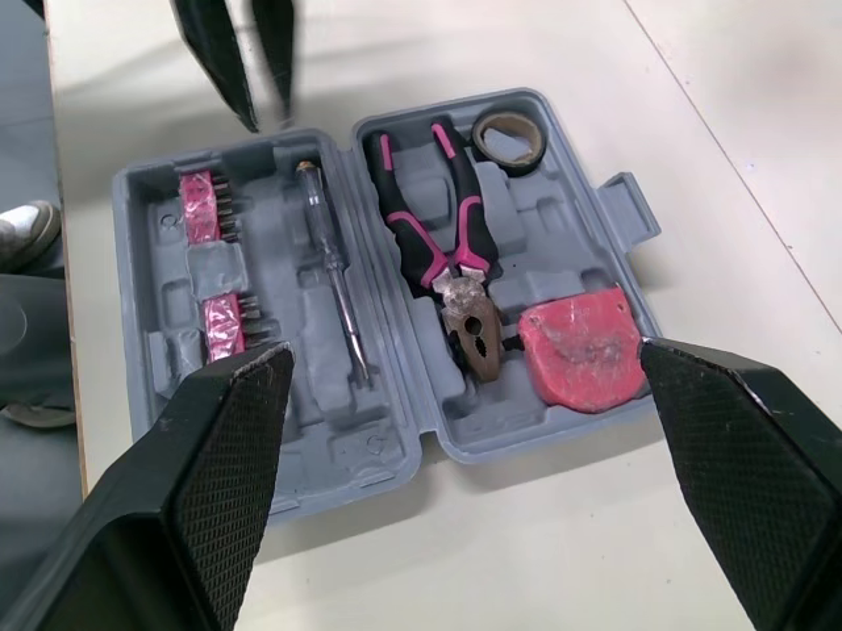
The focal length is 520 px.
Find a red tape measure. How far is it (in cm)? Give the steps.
Pixel: (579, 347)
Endpoints: (568, 297), (600, 411)
Apparent size = √((600 - 568)² + (411 - 297)²) = 118 px
Physical size ≈ 5.8 cm
Distance from the camera = focal length · physical size / apparent size = 520 · 5.8 / 118 = 25.6 cm
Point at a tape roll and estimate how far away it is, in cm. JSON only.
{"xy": [509, 138], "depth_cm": 30.5}
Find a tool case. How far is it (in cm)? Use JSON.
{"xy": [383, 448], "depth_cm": 22.9}
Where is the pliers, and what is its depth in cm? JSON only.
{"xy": [437, 254], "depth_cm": 26.2}
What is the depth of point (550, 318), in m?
0.251
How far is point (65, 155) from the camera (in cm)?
29.8
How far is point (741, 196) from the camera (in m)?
0.305
